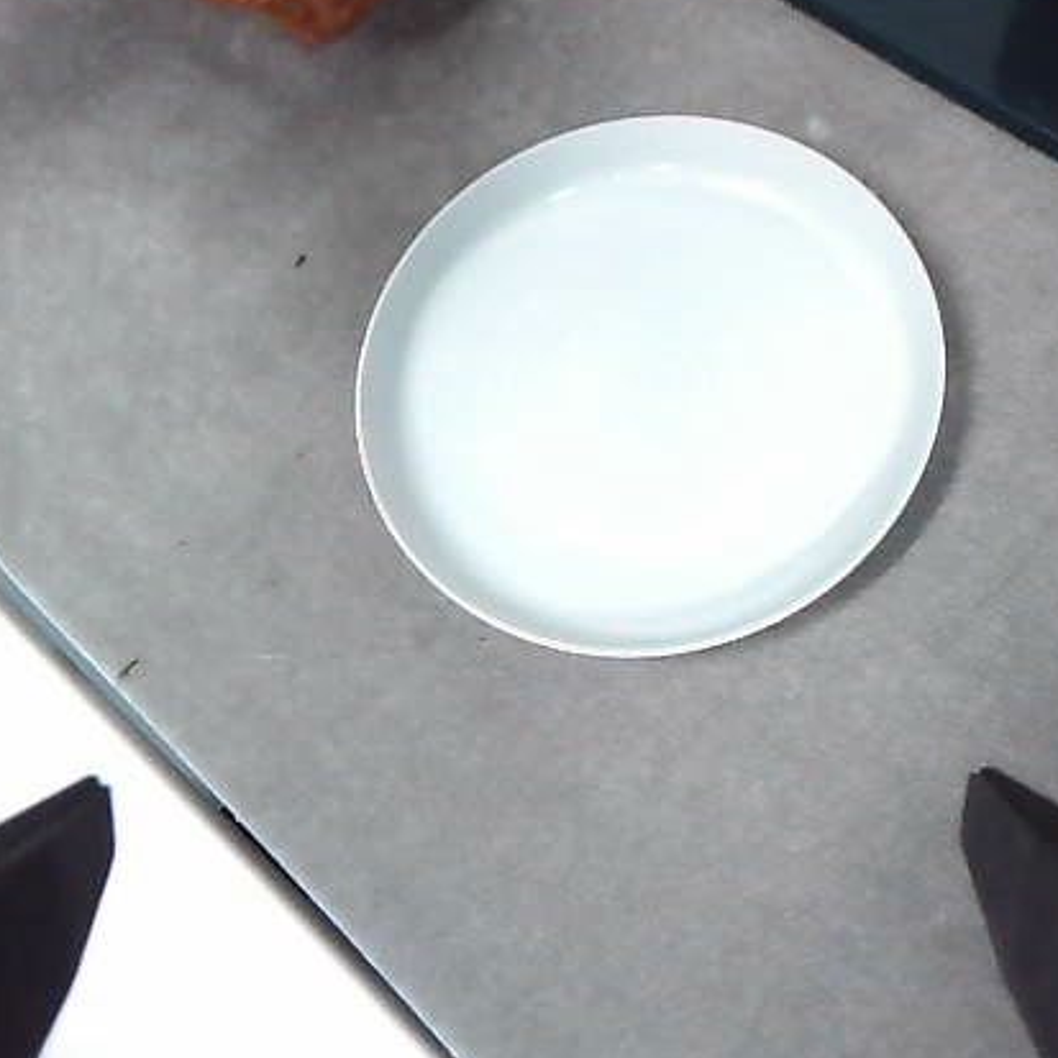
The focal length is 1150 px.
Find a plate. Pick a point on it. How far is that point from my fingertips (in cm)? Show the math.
Where the fingertips would meet: pixel (547, 809), depth ≈ 12.3 cm
Plate: pixel (651, 367), depth ≈ 38.0 cm
Forward = object depth − fingertip depth = 38.0 − 12.3 = 25.7 cm
Right of the fingertips ≈ 3.7 cm
Down from the fingertips ≈ -8.4 cm
Straight-line distance = √(forward² + right² + down²) = √(25.7² + 3.7² + (-8.4)²) = 27.3 cm
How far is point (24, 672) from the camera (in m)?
0.40
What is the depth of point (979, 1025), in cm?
30.6
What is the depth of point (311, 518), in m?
0.39
